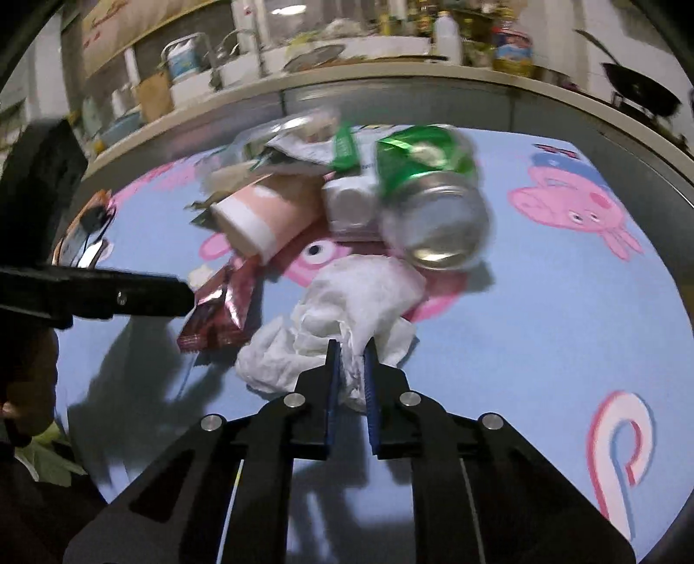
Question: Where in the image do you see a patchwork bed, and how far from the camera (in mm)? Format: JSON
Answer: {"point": null, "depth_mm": null}

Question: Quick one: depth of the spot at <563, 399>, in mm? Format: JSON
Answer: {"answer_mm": 103}

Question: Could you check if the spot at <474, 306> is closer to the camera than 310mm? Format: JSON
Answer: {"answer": true}

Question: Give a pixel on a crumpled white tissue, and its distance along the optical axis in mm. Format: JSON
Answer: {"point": [347, 313], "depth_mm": 130}

